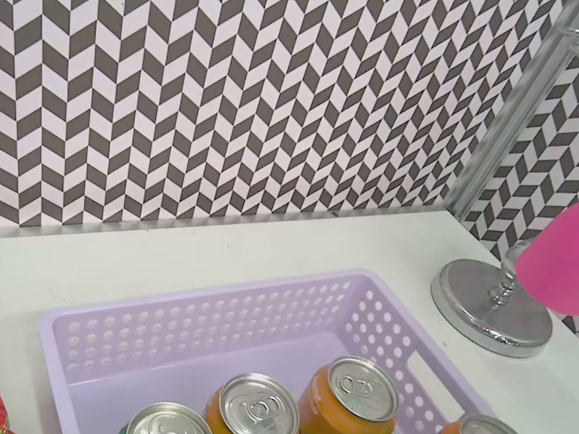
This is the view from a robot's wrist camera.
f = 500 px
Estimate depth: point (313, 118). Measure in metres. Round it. 0.71 metres.
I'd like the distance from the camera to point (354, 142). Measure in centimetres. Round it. 77 centimetres.
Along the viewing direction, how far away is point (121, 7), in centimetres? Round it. 49 centimetres.
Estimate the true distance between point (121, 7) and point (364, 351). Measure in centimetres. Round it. 41 centimetres.
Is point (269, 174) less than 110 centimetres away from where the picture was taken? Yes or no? Yes.
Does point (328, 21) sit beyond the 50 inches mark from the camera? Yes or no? No.
